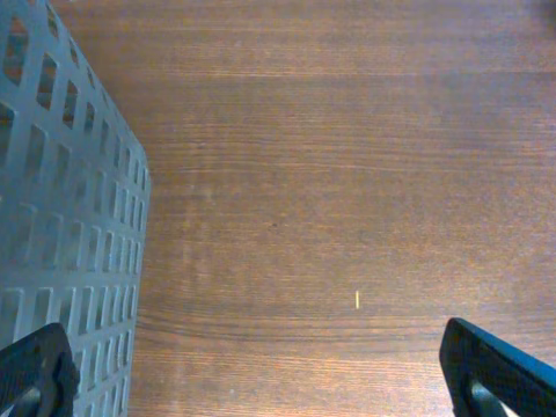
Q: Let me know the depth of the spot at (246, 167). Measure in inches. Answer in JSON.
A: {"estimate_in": 14.9}
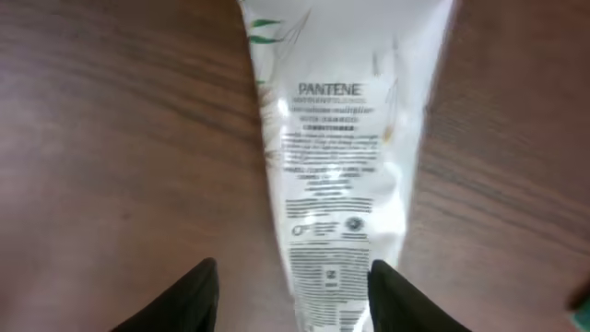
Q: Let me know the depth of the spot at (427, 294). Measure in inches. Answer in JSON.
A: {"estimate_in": 8.2}
